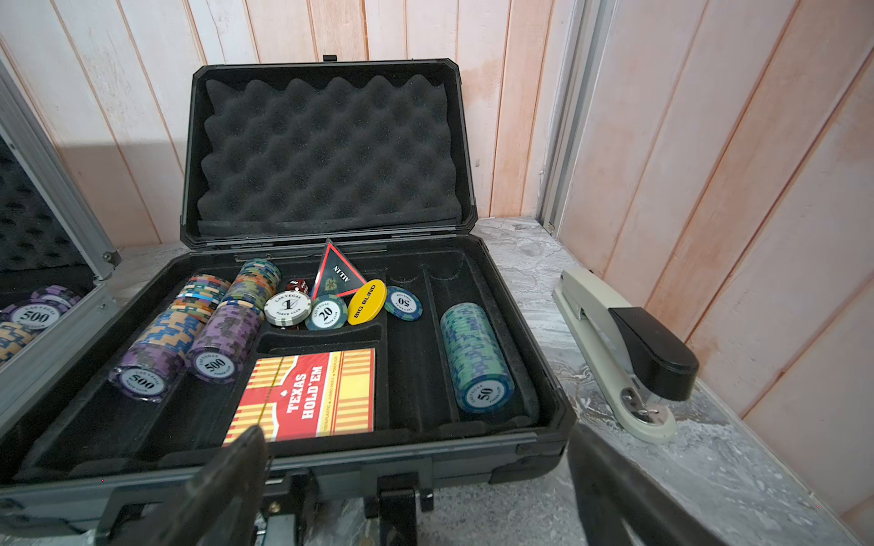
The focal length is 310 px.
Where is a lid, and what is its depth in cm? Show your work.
Pixel: (329, 149)
Opposite edges: (187, 158), (467, 145)
Span in the image = √((467 - 187)² + (158 - 145)²) = 280 px
Real span ≈ 33.0 cm
Depth = focal length · real span / span in the image = 310 · 33.0 / 280 = 36.5 cm
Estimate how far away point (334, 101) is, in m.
0.391
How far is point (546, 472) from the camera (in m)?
0.179
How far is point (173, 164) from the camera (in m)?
0.450
